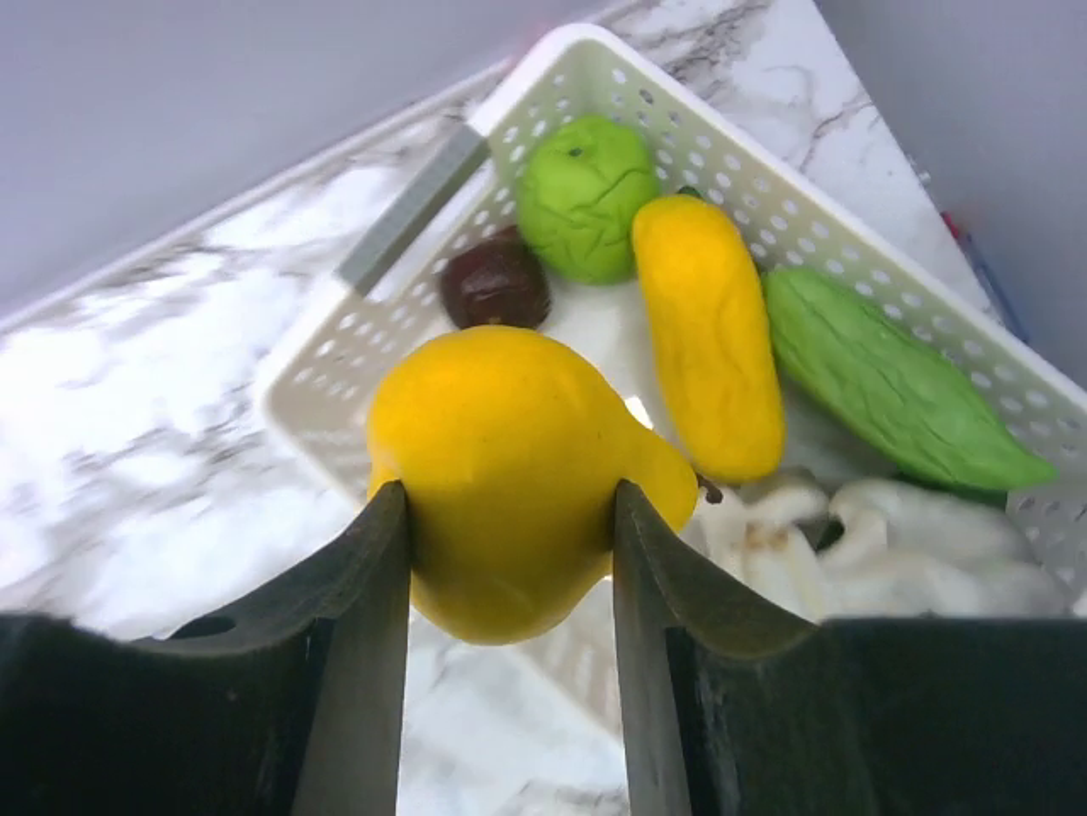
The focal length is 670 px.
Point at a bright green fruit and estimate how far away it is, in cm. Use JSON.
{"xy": [585, 191], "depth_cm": 27.6}
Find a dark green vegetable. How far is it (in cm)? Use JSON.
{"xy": [892, 381], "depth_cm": 25.9}
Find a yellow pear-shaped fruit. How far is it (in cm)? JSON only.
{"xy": [501, 468], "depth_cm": 12.9}
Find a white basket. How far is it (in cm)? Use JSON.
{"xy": [357, 366], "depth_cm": 30.7}
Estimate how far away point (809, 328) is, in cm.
27.3
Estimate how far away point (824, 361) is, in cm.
27.1
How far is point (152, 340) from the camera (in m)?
0.358
